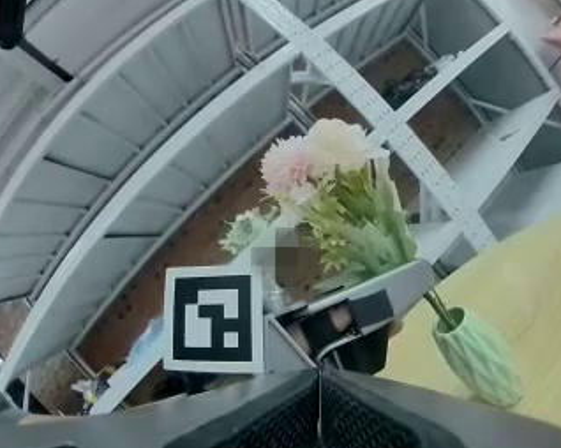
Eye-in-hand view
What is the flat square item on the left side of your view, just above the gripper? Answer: It is a black-and-white square marker, like a printed fiducial tag.
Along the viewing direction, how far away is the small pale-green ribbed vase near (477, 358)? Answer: 16 cm
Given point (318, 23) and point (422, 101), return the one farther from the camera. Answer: Point (318, 23)
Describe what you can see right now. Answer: Above the dark gripper jaws, a bunch of artificial-looking flowers leans out of a small vase on a pale wooden surface, with a black-and-white square marker to the left and grey metal shelving behind.
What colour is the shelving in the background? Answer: Light grey
